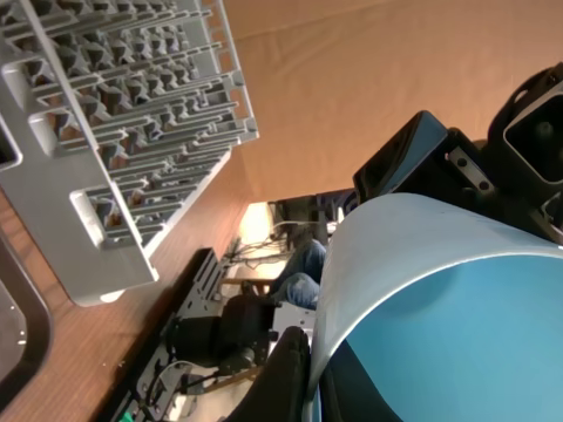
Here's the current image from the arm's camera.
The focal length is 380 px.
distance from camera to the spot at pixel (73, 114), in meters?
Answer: 0.323
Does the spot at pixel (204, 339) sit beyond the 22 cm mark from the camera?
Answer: Yes
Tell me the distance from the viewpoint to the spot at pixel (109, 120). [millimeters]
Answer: 487
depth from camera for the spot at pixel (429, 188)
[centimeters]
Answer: 25.1
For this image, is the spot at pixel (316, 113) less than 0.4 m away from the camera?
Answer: No
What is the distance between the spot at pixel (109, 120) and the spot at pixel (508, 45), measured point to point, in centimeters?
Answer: 82.9
